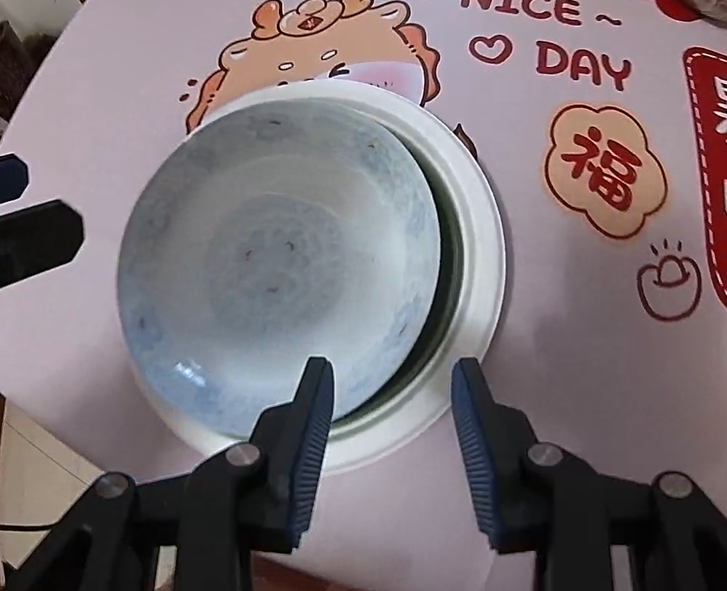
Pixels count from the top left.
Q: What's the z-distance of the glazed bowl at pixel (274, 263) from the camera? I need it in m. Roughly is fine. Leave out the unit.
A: 0.24
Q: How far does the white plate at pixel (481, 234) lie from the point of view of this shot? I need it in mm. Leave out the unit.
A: 216
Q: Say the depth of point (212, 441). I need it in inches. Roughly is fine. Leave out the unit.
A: 8
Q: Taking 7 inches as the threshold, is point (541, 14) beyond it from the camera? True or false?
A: True.
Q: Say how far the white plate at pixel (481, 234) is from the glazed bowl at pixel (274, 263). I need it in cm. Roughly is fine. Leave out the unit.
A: 11
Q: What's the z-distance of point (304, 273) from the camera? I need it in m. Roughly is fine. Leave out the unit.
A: 0.23
